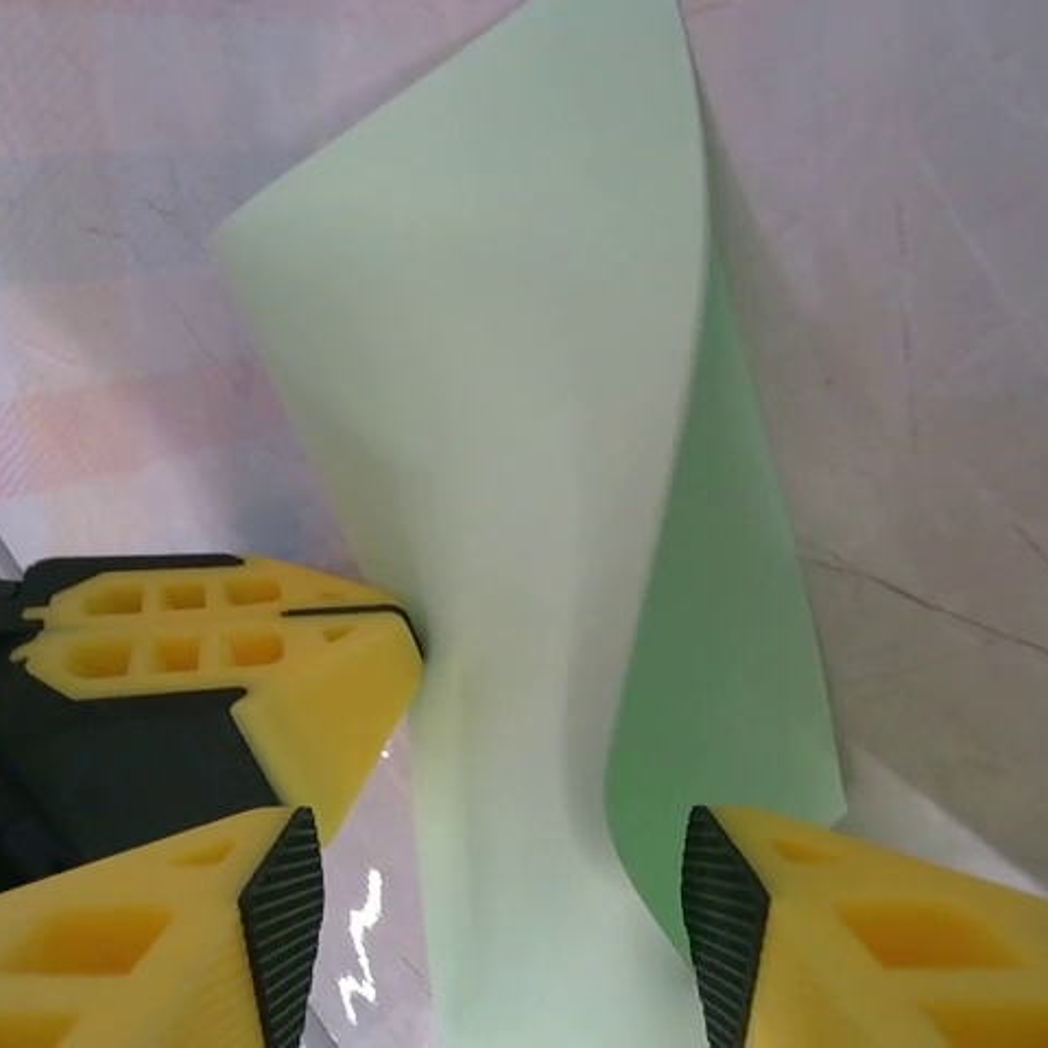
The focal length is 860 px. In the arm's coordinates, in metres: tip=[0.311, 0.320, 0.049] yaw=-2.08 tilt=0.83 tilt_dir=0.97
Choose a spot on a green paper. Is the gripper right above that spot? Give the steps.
Green paper: at (470, 289)
Spot straight below the gripper: (700, 713)
Error right in the picture ~ -0.044 m
Error up in the picture ~ 0.052 m
Picture right, in the arm's axes = (cos(yaw), sin(yaw)) = (cos(-2.08), sin(-2.08)) = (-0.487, -0.873)
Picture up, in the arm's axes = (-sin(yaw), cos(yaw)) = (0.873, -0.487)
Move = error right * picture right + error up * picture up = -0.044 * (-0.487, -0.873) + 0.052 * (0.873, -0.487) = (0.067, 0.013) m
Goal = tip + move = (0.311, 0.320) + (0.067, 0.013) = (0.378, 0.333) m
Length of the move = sqrt(0.067**2 + 0.013**2) = 0.068 m
Lined up (within 0.02 m)? 0.068 >= 0.02, so no
